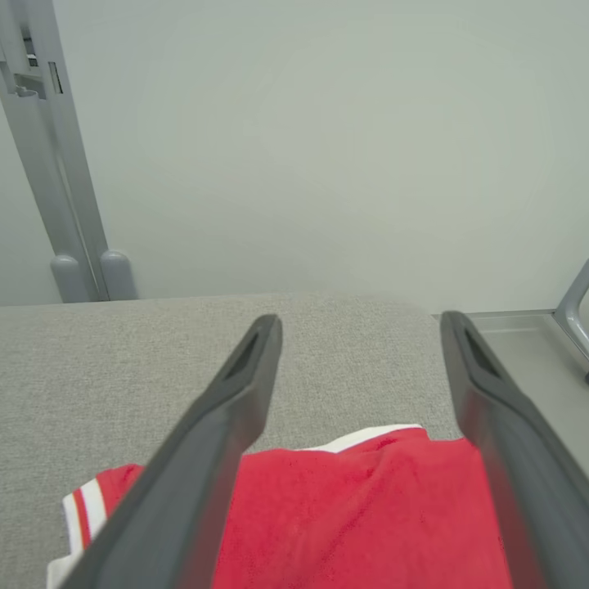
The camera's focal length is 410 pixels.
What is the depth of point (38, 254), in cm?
58.5
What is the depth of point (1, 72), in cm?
44.6
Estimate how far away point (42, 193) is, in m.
0.54
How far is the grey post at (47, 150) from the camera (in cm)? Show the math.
Real span ≈ 8.1 cm
Edges: (20, 159), (82, 140)
Span in pixels = sqrt((82 - 20)^2 + (159 - 140)^2) = 65 px
Distance from the camera = focal length * real span / span in pixels = 410 * 8.1 / 65 = 51.1 cm
